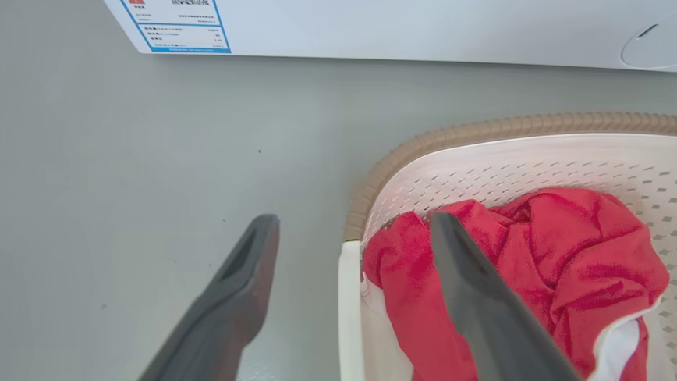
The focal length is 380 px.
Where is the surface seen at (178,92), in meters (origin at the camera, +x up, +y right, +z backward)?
(0.095, -0.154, -0.382)

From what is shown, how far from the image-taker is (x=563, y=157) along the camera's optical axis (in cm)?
27.3

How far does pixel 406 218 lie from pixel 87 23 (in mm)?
366

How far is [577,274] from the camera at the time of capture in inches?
11.20

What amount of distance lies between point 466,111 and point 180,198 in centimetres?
29.1

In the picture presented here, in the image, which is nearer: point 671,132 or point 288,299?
point 671,132

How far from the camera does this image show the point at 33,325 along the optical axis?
31.7 centimetres

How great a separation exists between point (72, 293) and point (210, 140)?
17.3cm

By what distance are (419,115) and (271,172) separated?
16.0cm

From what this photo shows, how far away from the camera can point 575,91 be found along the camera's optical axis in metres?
0.379

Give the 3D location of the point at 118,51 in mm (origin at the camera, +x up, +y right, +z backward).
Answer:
(136, -215, -388)

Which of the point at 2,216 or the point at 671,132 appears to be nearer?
the point at 671,132

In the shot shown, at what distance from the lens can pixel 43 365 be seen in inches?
12.21

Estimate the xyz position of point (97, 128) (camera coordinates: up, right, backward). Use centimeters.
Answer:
(5.7, -22.2, -36.5)

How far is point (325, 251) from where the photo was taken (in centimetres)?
35.1

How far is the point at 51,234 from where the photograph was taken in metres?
0.337

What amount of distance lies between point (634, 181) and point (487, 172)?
13.4 cm

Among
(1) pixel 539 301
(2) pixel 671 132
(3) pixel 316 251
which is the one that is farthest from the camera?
(3) pixel 316 251

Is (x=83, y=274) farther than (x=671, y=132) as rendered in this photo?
Yes

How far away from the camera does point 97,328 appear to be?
0.321 meters

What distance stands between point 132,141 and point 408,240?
0.267 m

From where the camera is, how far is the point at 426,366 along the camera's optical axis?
0.310 m

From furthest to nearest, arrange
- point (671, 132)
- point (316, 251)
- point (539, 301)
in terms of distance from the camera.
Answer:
1. point (316, 251)
2. point (539, 301)
3. point (671, 132)
